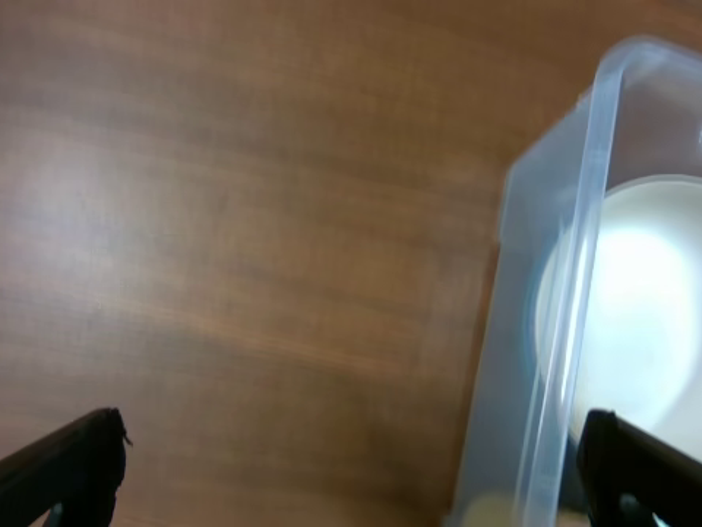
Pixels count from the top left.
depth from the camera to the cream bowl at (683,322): 35 centimeters.
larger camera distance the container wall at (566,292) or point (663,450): The container wall at (566,292).
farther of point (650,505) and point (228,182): Point (228,182).
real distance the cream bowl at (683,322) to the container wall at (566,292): 19 centimeters.
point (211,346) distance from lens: 32 centimeters.
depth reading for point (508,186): 37 centimeters.
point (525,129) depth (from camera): 38 centimeters.
